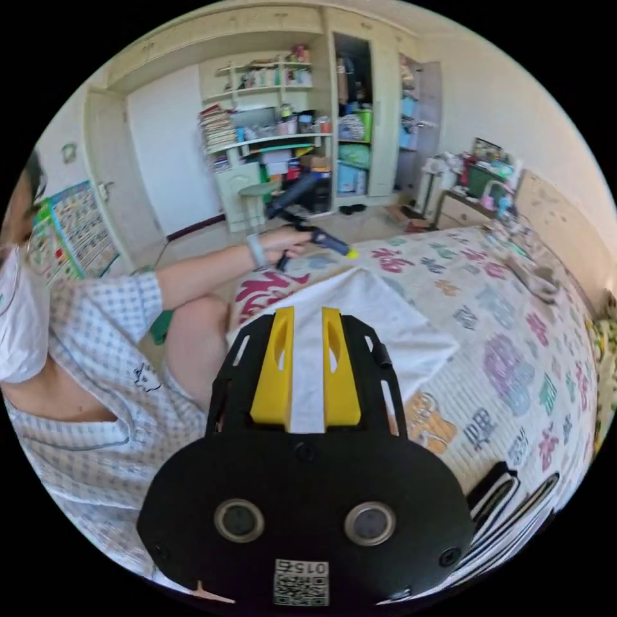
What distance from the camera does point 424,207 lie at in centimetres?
154.1

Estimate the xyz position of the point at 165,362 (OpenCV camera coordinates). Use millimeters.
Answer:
(-377, 129, 378)

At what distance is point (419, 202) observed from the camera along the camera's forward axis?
1.586 meters

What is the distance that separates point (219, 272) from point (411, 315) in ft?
1.320

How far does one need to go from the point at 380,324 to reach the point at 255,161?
2.136 metres

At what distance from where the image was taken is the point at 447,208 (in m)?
1.244

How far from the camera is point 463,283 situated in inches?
16.10

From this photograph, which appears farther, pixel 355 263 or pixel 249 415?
pixel 355 263

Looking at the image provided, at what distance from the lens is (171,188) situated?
147.5 cm

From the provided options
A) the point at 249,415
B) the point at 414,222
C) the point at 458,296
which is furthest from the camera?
the point at 414,222

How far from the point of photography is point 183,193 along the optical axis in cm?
159.7

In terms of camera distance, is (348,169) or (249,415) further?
(348,169)

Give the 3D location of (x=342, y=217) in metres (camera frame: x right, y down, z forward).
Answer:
(0.379, -1.095, 1.887)

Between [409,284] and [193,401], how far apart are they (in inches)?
25.69

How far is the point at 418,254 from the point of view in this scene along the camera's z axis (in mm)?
517

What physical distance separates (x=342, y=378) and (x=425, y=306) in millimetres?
397

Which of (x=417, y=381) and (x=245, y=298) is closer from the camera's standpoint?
(x=417, y=381)

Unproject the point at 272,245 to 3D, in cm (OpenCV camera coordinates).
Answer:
(-8.0, -14.9, 37.4)

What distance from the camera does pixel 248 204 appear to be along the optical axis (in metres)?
1.465

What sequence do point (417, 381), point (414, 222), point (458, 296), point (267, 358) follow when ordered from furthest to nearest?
point (414, 222) → point (458, 296) → point (417, 381) → point (267, 358)

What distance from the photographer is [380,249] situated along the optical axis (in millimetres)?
530

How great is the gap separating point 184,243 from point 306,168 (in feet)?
5.678

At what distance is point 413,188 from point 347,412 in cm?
302.1
